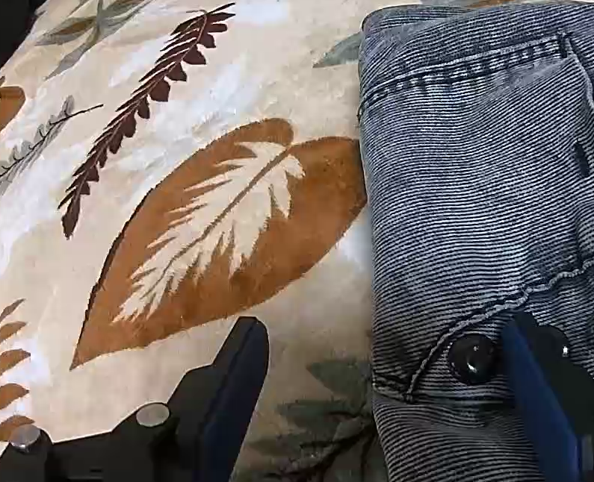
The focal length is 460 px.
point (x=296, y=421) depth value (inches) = 5.8
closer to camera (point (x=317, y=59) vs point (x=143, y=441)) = point (x=143, y=441)
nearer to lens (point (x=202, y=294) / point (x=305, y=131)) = point (x=202, y=294)
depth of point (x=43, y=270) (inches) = 9.5
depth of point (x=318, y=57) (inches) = 10.1
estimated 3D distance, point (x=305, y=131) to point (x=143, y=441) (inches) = 7.0
